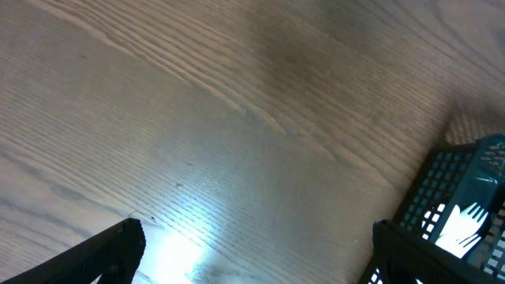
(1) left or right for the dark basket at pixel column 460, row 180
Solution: right
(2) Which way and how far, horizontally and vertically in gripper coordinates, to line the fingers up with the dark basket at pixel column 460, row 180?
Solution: right by 0.212 m, down by 0.077 m
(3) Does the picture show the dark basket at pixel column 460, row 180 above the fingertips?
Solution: yes
